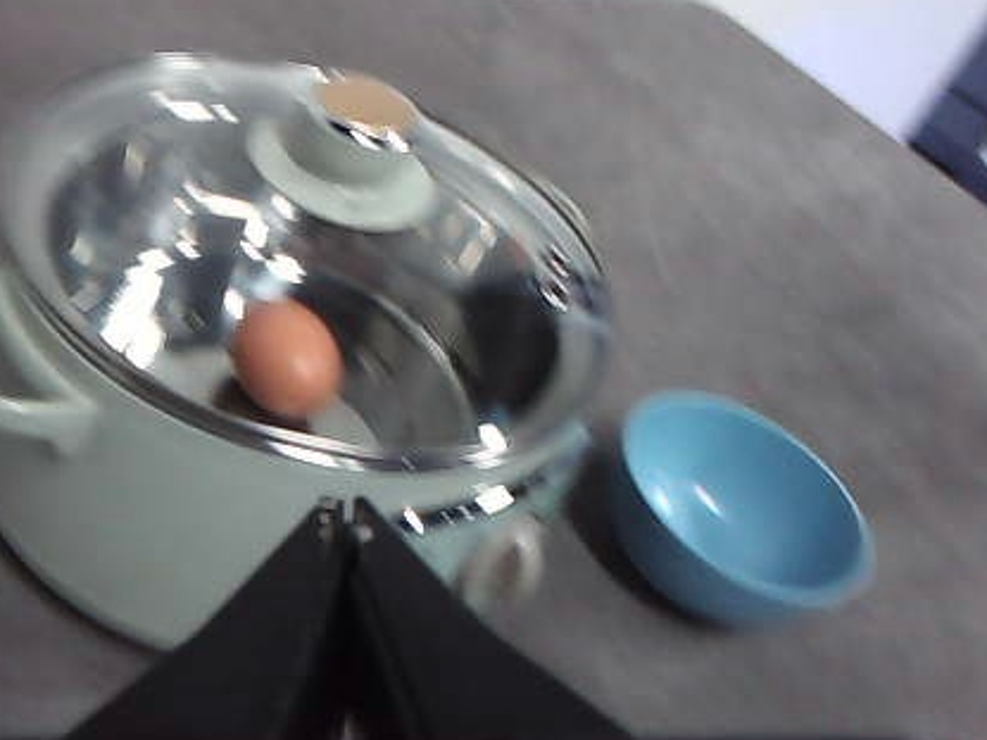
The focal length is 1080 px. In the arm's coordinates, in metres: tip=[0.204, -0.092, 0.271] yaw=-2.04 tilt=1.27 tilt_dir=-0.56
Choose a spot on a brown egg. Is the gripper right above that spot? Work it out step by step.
Brown egg: at (284, 355)
Spot straight below the gripper: below the image
Gap right in the image ≈ 0.026 m
Gap up in the image ≈ 0.243 m
Image right, in the arm's axes = (cos(yaw), sin(yaw)) = (cos(-2.04), sin(-2.04)) = (-0.452, -0.892)
Image up, in the arm's axes = (-sin(yaw), cos(yaw)) = (0.892, -0.452)
Move = gap right * image right + gap up * image up = 0.026 * (-0.452, -0.892) + 0.243 * (0.892, -0.452) = (0.205, -0.133) m
Target = tip + move = (0.204, -0.092) + (0.205, -0.133) = (0.409, -0.225) m
Distance to move = sqrt(0.205^2 + (-0.133)^2) = 0.244 m
Lined up (within 0.02 m)? 0.244 >= 0.02, so no
